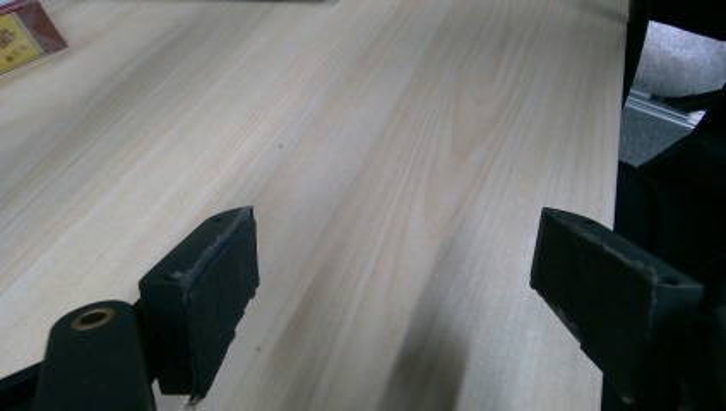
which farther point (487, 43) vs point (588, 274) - Point (487, 43).
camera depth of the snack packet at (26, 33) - 17 cm.
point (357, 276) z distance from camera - 13 cm.
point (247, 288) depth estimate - 9 cm.
